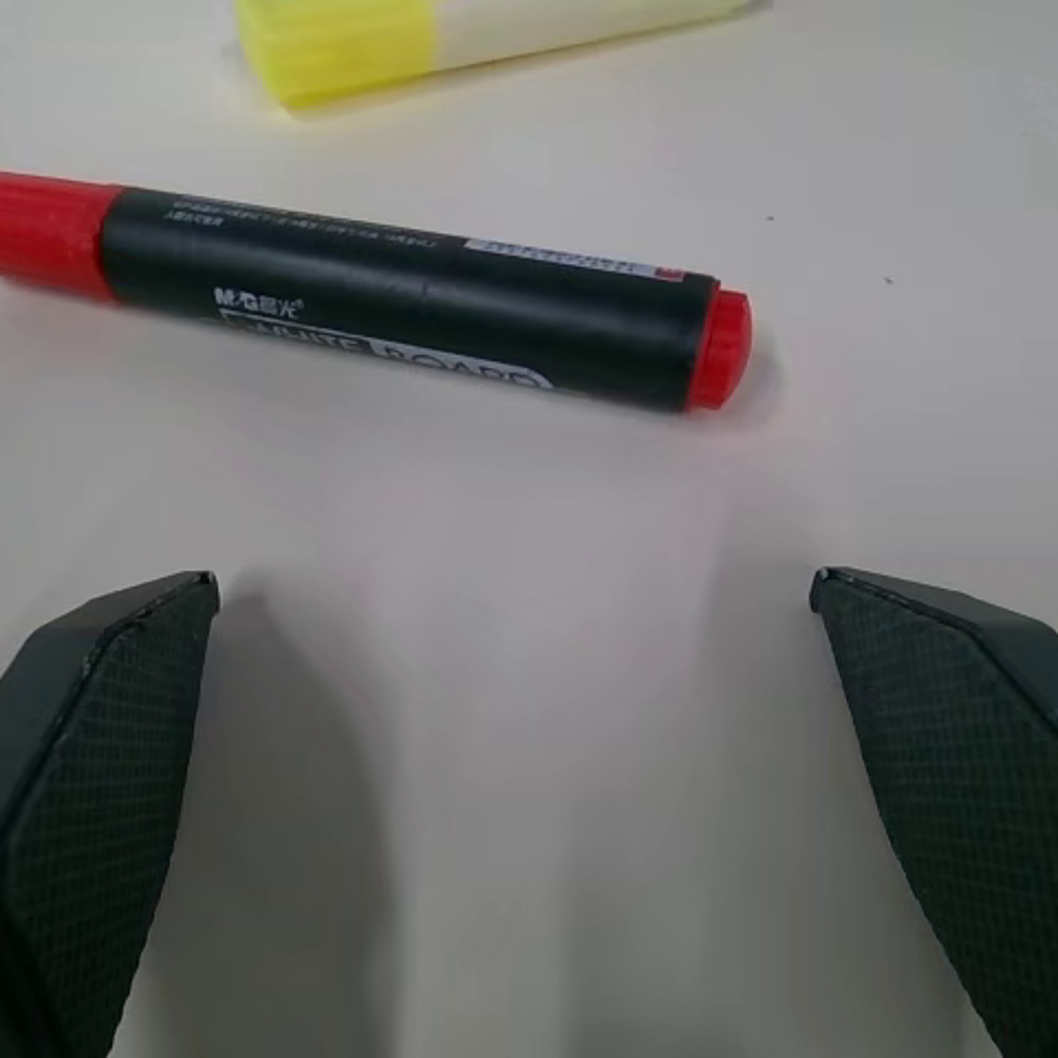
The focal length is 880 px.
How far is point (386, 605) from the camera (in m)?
0.104
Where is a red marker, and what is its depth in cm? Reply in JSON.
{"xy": [624, 331], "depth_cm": 10.5}
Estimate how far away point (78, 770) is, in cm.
6.5
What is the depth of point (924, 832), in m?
0.077
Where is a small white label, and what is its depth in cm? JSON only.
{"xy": [472, 243], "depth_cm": 11.2}
